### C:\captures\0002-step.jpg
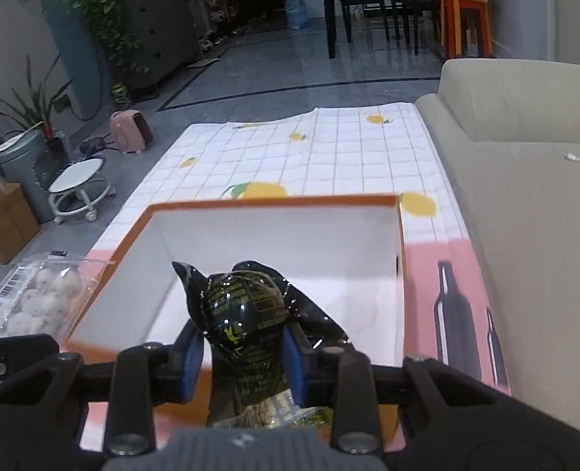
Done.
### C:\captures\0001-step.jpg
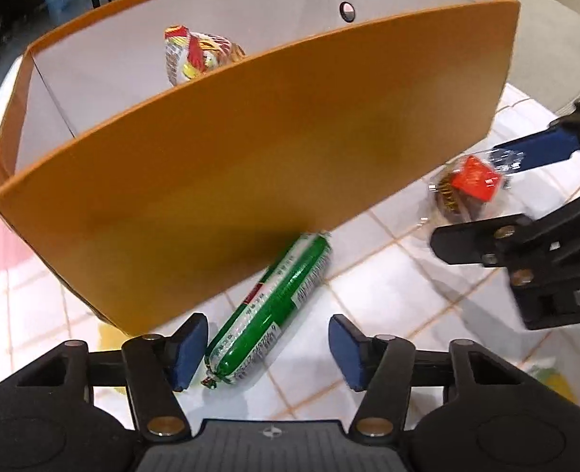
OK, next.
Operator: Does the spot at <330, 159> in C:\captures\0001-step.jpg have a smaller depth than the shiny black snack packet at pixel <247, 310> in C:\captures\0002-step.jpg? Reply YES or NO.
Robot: NO
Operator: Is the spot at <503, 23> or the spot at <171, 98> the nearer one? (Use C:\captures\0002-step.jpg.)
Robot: The spot at <503, 23>
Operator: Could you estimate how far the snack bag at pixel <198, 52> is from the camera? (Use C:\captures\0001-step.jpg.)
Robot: 0.18 metres
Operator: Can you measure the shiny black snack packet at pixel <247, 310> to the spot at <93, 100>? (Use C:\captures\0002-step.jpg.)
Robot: 2.97 metres
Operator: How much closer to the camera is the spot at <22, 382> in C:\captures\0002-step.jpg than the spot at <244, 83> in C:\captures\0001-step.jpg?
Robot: 0.04 metres
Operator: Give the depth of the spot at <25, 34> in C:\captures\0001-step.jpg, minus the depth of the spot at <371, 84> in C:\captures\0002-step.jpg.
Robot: 0.45 metres
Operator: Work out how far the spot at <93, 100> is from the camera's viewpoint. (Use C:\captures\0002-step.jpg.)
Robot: 2.53 metres
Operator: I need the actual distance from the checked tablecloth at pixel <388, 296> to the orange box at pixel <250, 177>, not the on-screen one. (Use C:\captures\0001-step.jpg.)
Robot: 0.09 metres
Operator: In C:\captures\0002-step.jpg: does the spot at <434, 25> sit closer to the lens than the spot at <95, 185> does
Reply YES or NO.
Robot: NO
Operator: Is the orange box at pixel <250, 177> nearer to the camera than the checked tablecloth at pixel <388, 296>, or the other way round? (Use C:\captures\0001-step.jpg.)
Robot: The orange box
